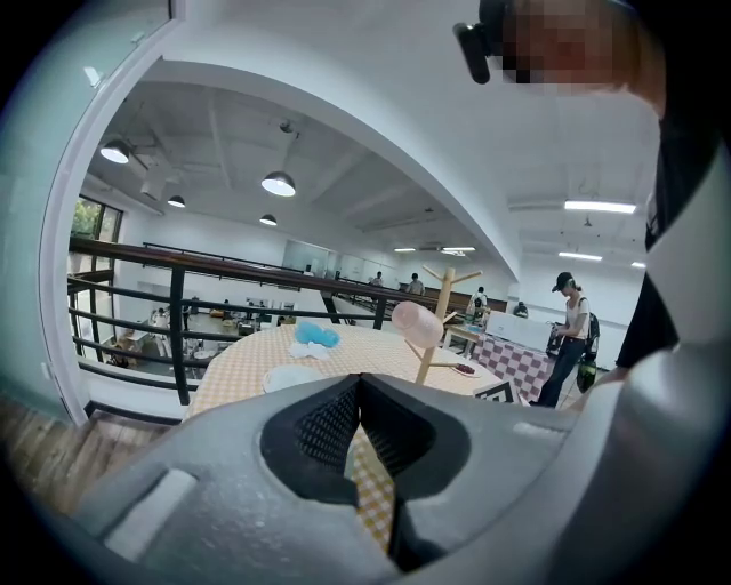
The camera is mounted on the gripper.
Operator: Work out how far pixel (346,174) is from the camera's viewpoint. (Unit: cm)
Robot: 388.6 centimetres
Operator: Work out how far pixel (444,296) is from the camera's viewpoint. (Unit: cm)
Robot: 35.5 centimetres
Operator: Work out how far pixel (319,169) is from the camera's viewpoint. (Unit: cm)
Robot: 380.6 centimetres
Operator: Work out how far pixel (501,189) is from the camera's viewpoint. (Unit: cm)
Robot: 287.1 centimetres
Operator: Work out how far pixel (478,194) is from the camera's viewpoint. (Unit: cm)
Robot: 212.3 centimetres
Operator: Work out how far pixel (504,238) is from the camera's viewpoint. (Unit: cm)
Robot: 307.0 centimetres
